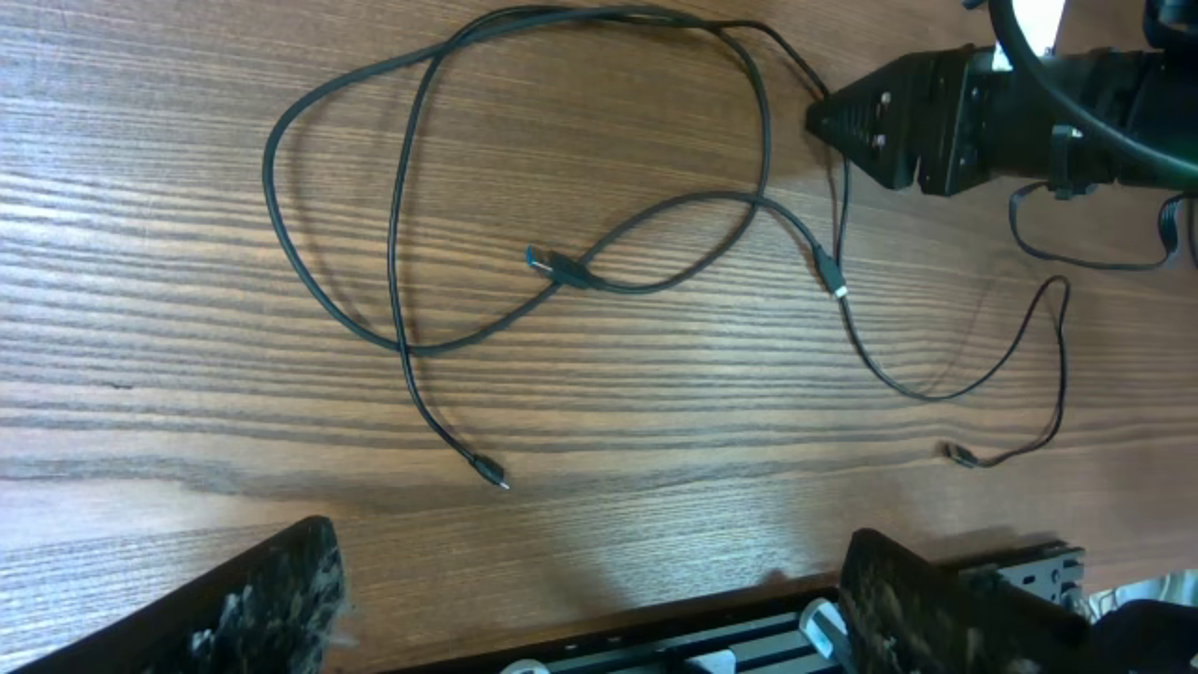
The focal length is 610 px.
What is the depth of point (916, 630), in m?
0.076
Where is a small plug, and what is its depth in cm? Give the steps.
Position in the image: (564, 270)
Opposite edges: (525, 251), (594, 286)
Size in the image = √((594 - 525)² + (286 - 251)²) = 77 px
Actual size ≈ 4.2 cm
Depth = focal length × actual size / size in the image = 610 × 4.2 / 77 = 33.3 cm
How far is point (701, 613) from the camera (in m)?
0.384
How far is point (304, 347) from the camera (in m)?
0.281
